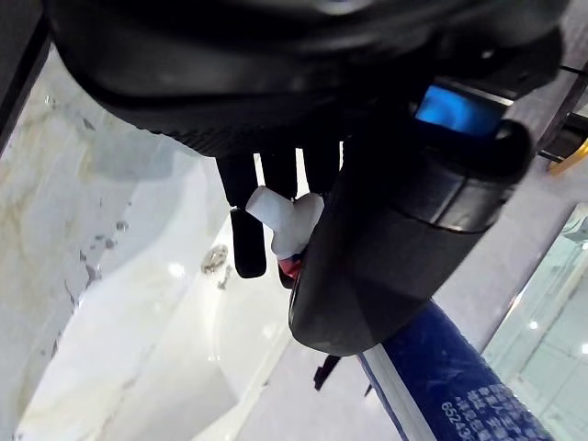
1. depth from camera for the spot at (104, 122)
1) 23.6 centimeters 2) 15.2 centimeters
2) 15.2 centimeters
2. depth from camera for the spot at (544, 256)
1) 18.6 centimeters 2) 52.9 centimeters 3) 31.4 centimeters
2) 52.9 centimeters
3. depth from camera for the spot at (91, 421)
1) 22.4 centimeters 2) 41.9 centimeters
1) 22.4 centimeters
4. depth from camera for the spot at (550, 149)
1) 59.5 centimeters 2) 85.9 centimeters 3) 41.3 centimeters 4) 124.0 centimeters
3) 41.3 centimeters
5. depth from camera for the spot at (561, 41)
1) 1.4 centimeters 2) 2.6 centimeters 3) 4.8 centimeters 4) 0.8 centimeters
3) 4.8 centimeters
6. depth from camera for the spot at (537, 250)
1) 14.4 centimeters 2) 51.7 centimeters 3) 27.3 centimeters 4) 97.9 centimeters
2) 51.7 centimeters
